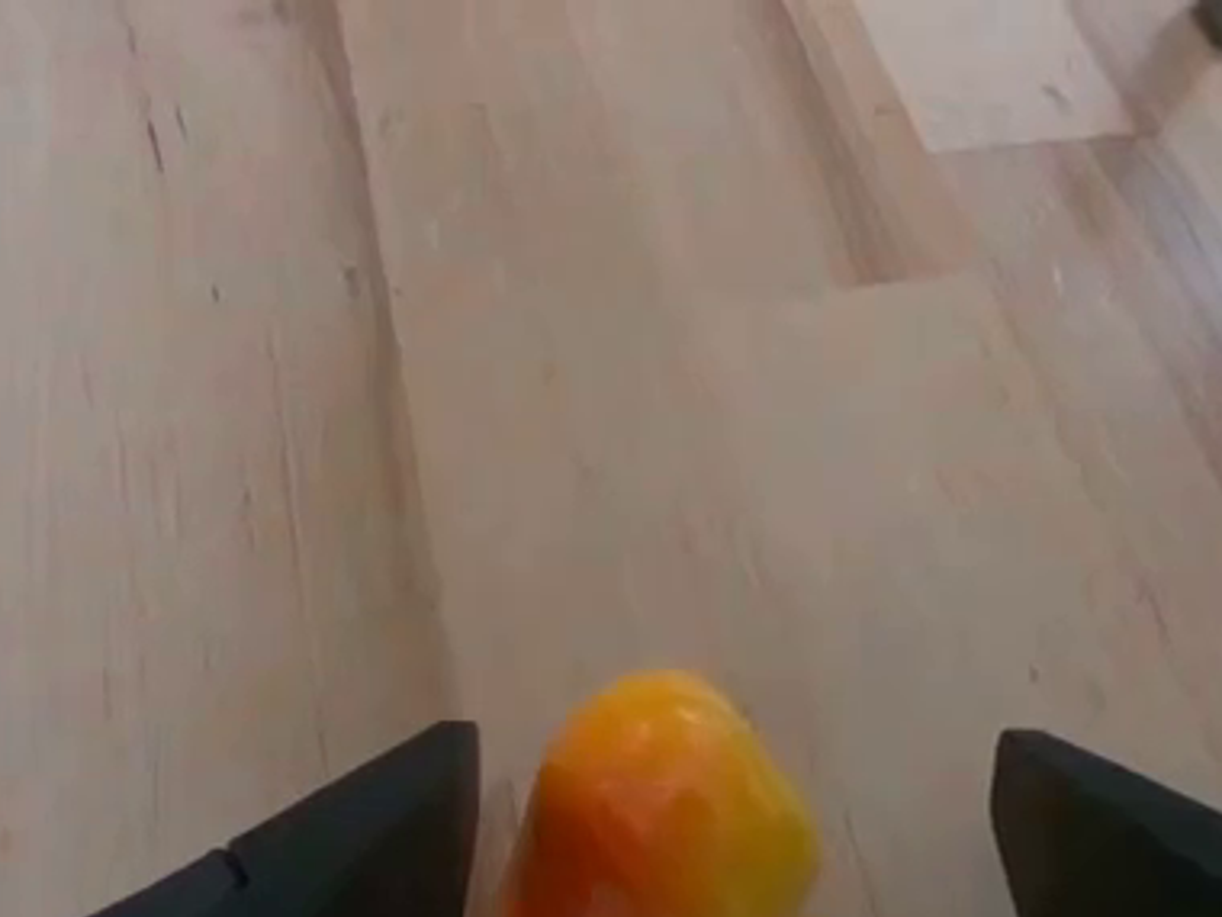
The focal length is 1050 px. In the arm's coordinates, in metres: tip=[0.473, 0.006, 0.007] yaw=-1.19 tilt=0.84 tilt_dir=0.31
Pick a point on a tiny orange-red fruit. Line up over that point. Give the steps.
Tiny orange-red fruit: at (644, 838)
Where the gripper would land: (760, 765)
Gap right in the image ~ -0.012 m
Gap up in the image ~ -0.009 m
Image right, in the arm's axes = (cos(yaw), sin(yaw)) = (cos(-1.19), sin(-1.19)) = (0.372, -0.928)
Image up, in the arm's axes = (-sin(yaw), cos(yaw)) = (0.928, 0.372)
Move = gap right * image right + gap up * image up = -0.012 * (0.372, -0.928) + (-0.009) * (0.928, 0.372) = (-0.013, 0.008) m
New position = tip + move = (0.473, 0.006) + (-0.013, 0.008) = (0.460, 0.014) m
Distance to move = sqrt((-0.013)**2 + 0.008**2) = 0.015 m
Lined up before the move (within 0.02 m)? 0.015 < 0.02, so yes
